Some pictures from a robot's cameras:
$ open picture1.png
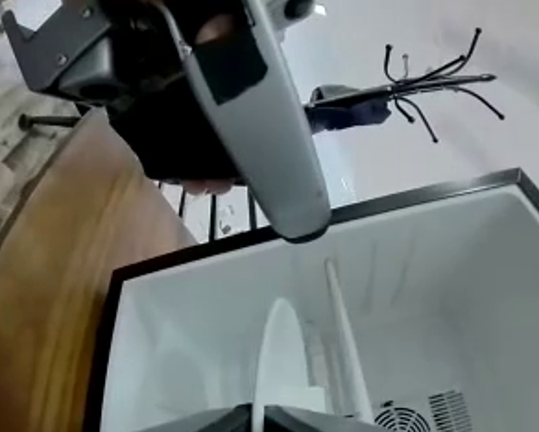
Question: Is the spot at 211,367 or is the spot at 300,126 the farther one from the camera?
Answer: the spot at 211,367

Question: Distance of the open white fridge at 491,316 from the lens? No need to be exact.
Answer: 28 centimetres

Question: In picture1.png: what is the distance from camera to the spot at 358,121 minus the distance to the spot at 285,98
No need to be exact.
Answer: 75 centimetres

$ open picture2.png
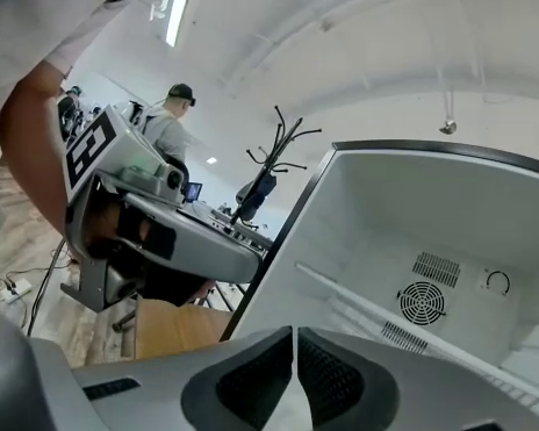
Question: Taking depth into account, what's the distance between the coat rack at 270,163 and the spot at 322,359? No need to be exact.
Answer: 98 centimetres

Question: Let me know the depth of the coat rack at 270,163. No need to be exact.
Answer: 97 centimetres

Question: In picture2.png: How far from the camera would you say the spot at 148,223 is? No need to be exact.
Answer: 11 centimetres

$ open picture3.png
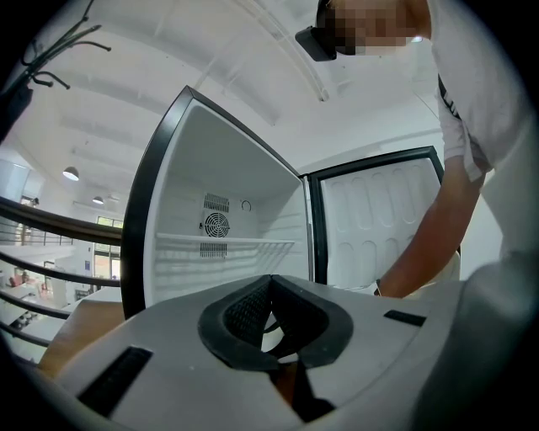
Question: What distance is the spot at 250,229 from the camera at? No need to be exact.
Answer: 49 centimetres

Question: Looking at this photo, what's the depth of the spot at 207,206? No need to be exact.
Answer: 37 centimetres

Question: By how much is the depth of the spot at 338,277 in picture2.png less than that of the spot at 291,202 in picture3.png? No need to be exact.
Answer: 10 centimetres

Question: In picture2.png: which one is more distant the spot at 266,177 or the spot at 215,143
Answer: the spot at 215,143

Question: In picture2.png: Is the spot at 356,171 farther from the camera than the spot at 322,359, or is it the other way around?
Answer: the spot at 356,171

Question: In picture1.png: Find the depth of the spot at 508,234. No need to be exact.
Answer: 25 centimetres

